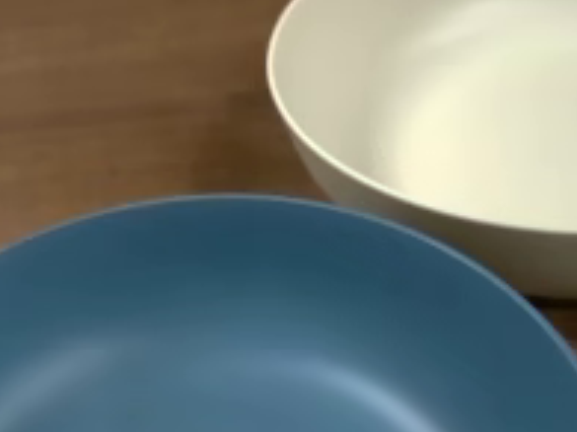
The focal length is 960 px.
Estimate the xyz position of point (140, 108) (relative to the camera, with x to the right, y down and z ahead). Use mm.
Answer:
(-66, -47, 421)

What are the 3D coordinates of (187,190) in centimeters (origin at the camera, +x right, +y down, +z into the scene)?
(-4.0, -1.0, 37.3)

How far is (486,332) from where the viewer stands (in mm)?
254

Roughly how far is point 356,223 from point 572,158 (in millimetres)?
121

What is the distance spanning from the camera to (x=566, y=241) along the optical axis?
0.878 ft

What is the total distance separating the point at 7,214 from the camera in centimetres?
37.2

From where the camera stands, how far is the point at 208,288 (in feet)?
0.960

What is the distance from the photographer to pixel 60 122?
0.419 metres

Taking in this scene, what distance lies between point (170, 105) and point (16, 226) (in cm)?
9.2

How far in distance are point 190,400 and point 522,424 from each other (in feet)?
0.327

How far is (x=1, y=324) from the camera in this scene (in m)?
0.277

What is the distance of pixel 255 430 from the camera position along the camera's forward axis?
0.281m

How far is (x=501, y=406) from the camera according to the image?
0.248 metres

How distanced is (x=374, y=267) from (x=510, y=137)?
0.123m

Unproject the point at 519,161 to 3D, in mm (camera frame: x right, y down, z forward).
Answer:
(80, -19, 366)

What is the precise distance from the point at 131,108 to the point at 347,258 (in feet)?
0.576

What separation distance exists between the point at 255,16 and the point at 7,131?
0.434 feet

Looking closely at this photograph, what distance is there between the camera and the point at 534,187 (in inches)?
13.93
